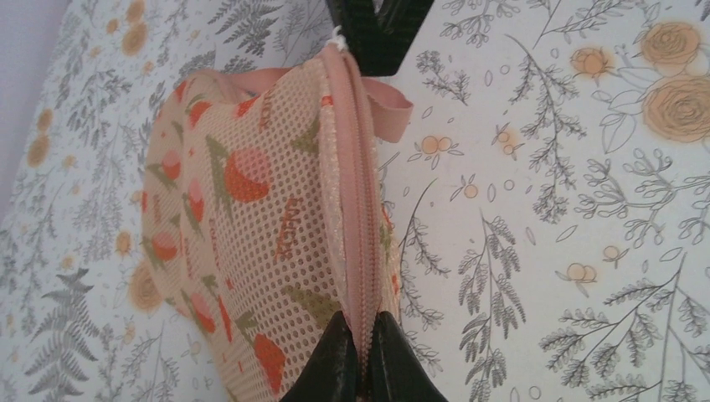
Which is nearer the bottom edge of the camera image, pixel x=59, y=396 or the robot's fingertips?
Pixel x=59, y=396 is nearer the bottom of the camera image than the robot's fingertips.

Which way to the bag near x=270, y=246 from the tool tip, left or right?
Should be left.

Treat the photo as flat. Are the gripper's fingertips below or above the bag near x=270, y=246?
The gripper's fingertips appear below the bag near x=270, y=246 in the photo.

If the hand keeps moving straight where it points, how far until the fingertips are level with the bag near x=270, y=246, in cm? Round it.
About 5cm along the axis.

